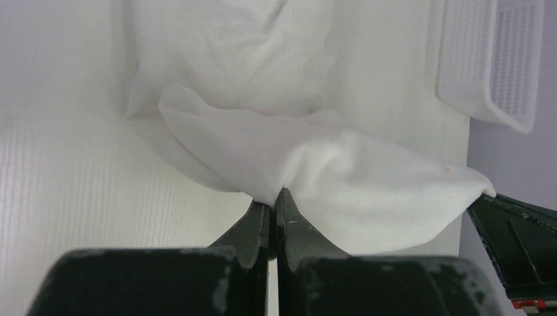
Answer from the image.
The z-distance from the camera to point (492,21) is 49 cm.
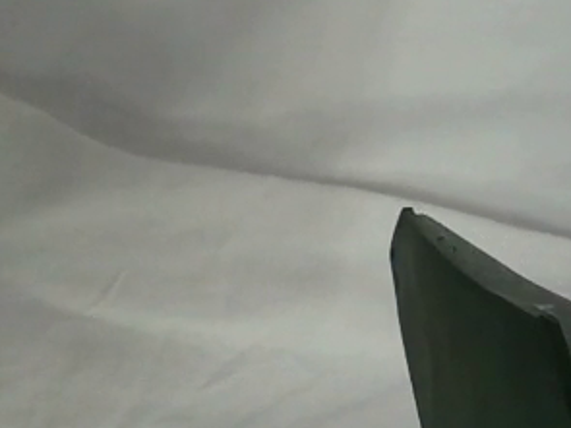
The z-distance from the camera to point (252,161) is 18 cm.
